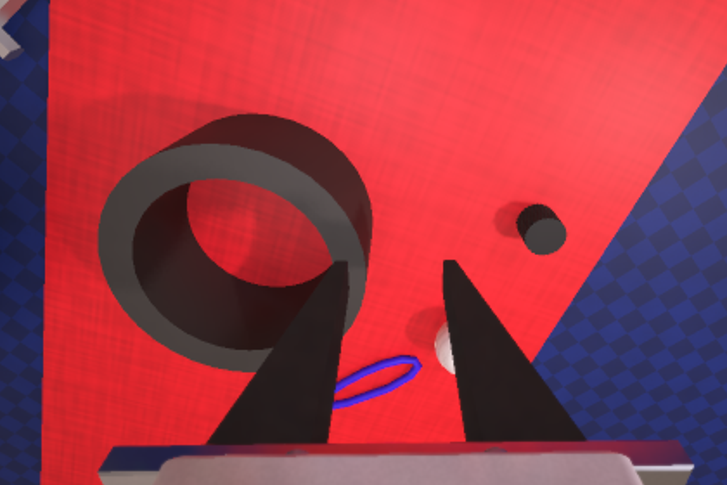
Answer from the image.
Looking at the gripper, is the roll of tape at (180, 269) off to its left or its right?
left

fingertips to the hex key at (9, 4), full move in tool frame pls
Measure in inches. Just the number. Positive means right and up and forward.
[-5.7, +3.3, +2.2]

Looking at the gripper, is the cap at (540, 229) off to its left or its right?
right

Say whether the arm needs to shift left or right to align with the spot at pixel (11, 236).
left

